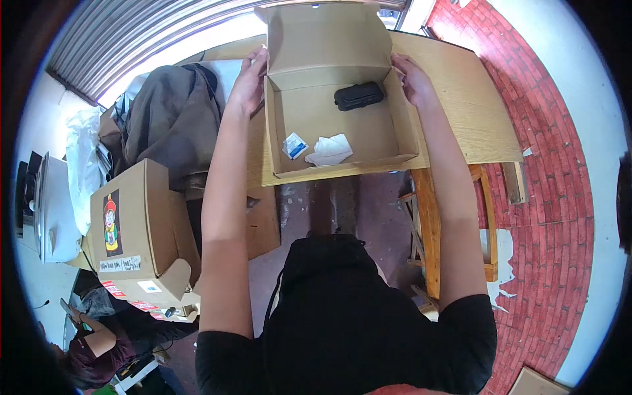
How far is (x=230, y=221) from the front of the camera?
288 mm

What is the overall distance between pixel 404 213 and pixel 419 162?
3.411 feet

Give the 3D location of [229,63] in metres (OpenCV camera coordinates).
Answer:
(-0.265, -0.383, 0.414)

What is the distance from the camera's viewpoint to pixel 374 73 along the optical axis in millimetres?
379

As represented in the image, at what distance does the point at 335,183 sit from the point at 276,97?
1.08 metres

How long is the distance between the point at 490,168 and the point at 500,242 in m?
0.32

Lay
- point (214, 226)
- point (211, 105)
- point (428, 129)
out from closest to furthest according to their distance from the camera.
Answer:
point (214, 226)
point (428, 129)
point (211, 105)

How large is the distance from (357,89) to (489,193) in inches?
28.12

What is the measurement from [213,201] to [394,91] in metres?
0.41

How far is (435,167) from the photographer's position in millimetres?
324

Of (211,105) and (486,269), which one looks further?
(486,269)

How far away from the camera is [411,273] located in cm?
135.1

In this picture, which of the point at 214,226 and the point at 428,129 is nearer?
the point at 214,226

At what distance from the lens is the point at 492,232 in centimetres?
62.3

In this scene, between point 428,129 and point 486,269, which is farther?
point 486,269

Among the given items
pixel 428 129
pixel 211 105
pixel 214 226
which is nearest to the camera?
pixel 214 226

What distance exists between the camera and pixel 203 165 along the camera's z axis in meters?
0.36

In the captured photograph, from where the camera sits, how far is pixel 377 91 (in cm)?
40.3

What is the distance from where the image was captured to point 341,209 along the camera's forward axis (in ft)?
4.70

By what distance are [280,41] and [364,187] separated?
1.21 meters

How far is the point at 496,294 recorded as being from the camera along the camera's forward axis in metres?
0.59

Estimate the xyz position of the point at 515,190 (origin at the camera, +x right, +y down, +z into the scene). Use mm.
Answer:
(689, -43, 484)

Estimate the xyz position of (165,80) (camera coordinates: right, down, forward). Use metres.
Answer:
(-0.409, -0.312, 0.323)
